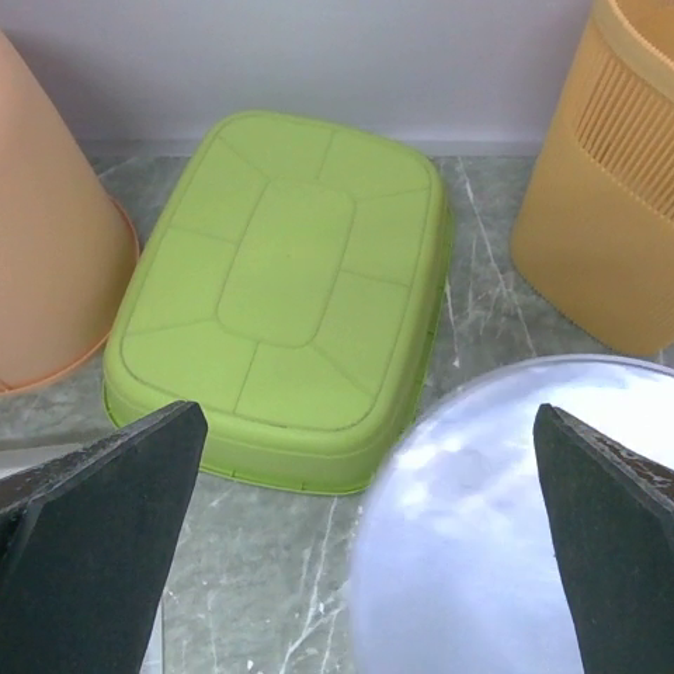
Prompt: You're trying to reach the green container @ 280,315. Move left or right?
1: right
2: left
Response: 2: left

